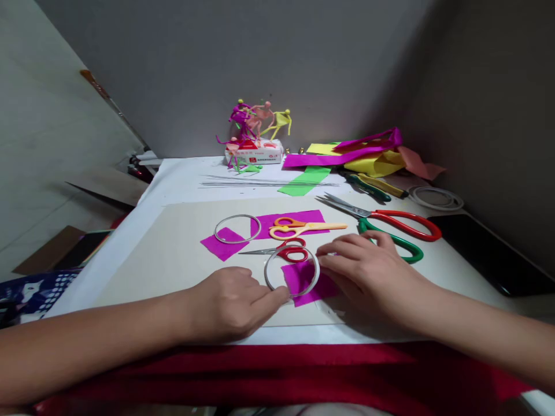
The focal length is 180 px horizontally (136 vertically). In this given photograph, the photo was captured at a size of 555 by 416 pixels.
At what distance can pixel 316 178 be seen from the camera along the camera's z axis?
0.463 meters

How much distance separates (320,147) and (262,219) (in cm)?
37.0

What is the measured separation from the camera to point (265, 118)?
18.00 inches

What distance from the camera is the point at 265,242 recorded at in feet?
0.979

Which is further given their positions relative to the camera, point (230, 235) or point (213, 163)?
point (213, 163)

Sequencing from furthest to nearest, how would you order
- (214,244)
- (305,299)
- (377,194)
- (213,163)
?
(213,163) > (377,194) > (214,244) > (305,299)

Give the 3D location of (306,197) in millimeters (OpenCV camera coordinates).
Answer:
(64, -30, 392)

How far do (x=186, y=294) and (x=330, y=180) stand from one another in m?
0.408

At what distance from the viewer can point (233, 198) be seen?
0.417m

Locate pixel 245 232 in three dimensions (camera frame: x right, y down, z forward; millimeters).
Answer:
(-56, 58, 319)

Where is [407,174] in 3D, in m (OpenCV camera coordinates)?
(0.330, -0.115, 0.449)

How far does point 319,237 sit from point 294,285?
105 millimetres

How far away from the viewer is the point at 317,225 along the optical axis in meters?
0.314

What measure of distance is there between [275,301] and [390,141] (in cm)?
45.0

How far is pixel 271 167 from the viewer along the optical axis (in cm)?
53.1

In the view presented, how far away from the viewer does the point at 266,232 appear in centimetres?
31.7

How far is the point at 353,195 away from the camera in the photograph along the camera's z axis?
1.267 ft

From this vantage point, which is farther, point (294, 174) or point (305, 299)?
point (294, 174)

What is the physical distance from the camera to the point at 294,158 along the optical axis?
0.516 metres

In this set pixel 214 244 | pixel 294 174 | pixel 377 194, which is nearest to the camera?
pixel 214 244

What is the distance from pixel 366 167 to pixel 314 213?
0.225 metres

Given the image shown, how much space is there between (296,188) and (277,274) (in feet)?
0.859

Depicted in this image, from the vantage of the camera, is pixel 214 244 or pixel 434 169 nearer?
pixel 214 244
